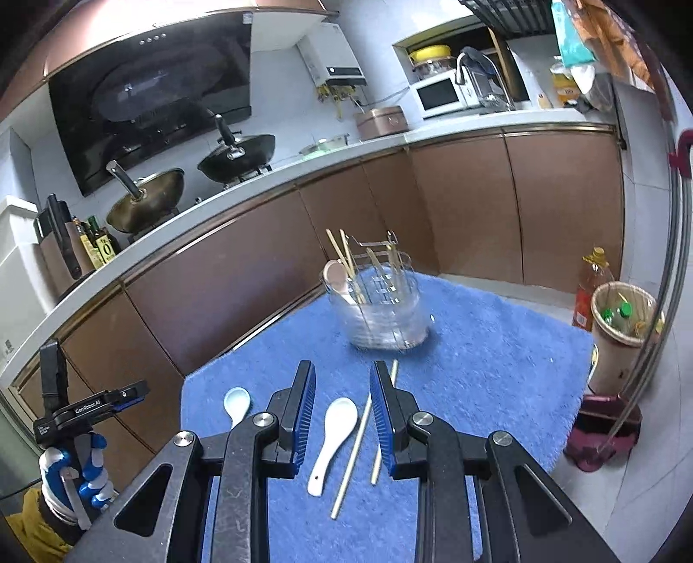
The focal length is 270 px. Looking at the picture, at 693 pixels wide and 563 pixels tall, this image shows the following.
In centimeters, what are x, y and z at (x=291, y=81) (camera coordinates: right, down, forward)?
(-30.4, -131.0, 116.2)

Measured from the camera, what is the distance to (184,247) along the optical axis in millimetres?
577

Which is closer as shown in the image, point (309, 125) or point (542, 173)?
point (542, 173)

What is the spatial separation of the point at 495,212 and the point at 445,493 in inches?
44.05

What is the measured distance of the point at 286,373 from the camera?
18.37 inches

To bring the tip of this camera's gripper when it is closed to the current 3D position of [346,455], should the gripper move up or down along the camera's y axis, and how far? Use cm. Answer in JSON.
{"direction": "down", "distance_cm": 15.0}

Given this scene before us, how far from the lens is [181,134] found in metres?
0.869

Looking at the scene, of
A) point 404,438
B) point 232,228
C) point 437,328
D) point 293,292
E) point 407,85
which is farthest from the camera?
point 407,85

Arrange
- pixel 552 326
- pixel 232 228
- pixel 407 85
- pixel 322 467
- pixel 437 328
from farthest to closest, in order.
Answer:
pixel 407 85, pixel 232 228, pixel 437 328, pixel 552 326, pixel 322 467

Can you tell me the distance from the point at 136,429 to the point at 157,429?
0.067 meters

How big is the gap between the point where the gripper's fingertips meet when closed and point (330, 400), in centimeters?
27.0

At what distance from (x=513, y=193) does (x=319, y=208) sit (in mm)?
729

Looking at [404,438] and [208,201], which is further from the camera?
[208,201]

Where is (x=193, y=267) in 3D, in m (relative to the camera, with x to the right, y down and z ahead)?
(-0.380, -0.087, 0.601)

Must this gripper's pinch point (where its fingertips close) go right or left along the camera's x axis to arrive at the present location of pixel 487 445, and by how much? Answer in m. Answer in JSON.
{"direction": "right", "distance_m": 0.043}

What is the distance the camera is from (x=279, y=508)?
0.240m

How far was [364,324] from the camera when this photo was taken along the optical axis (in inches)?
16.33

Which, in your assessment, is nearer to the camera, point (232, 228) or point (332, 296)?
point (332, 296)

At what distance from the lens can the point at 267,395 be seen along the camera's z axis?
430 millimetres

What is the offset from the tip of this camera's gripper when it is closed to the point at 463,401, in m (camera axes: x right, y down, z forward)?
(0.149, 0.088, 0.163)

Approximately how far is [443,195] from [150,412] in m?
1.342

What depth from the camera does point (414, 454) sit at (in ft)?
0.224

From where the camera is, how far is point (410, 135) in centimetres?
96.7

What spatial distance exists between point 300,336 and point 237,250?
310 mm

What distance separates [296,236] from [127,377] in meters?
0.643

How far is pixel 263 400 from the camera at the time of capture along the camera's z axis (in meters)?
0.419

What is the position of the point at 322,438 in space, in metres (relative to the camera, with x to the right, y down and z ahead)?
(-0.026, 0.181, 0.319)
